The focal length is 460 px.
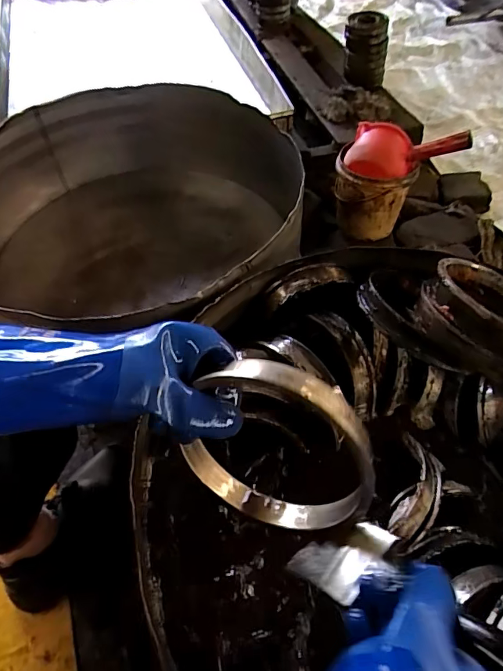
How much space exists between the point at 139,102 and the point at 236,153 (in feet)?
0.742

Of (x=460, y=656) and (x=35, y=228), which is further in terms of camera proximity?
(x=35, y=228)

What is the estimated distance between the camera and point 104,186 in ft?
3.322

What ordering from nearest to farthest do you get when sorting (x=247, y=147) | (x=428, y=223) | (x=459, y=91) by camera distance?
(x=247, y=147)
(x=428, y=223)
(x=459, y=91)

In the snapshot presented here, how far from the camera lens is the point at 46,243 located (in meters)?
0.960

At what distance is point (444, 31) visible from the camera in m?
1.671

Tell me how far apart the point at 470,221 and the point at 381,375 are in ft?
2.401

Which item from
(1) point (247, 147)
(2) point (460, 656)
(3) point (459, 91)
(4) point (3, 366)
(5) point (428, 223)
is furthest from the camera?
(3) point (459, 91)

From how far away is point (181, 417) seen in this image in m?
0.363

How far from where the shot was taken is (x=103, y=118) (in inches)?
36.99

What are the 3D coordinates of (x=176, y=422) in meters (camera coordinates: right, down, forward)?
(-0.060, 0.069, 0.361)

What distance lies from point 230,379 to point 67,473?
2.052 feet

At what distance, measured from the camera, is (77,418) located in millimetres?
366

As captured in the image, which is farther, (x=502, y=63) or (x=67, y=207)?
(x=502, y=63)

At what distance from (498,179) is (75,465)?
126.8cm

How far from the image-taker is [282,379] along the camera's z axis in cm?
33.7

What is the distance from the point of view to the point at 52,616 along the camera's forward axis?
0.698 meters

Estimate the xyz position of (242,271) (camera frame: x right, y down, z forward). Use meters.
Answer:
(-0.012, -0.085, 0.607)

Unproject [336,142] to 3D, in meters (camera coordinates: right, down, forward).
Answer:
(0.217, -0.493, 1.162)

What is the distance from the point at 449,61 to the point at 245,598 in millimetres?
1799

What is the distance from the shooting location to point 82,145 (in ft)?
3.146

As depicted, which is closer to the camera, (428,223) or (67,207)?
(67,207)

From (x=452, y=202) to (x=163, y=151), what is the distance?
0.728 meters
